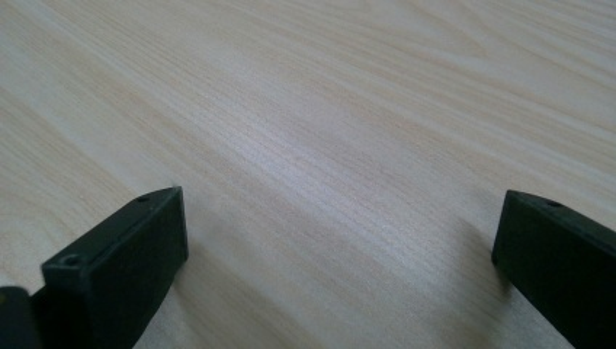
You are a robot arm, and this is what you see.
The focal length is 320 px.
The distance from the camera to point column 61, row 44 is 5.5 inches.
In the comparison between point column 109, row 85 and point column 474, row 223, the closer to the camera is point column 474, row 223.
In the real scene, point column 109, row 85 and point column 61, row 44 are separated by 1.4 inches, point to point.
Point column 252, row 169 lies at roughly 4.4 inches from the camera.
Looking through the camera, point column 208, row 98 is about 5.0 inches away.
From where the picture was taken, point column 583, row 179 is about 4.4 inches away.
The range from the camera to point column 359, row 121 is 4.8 inches.
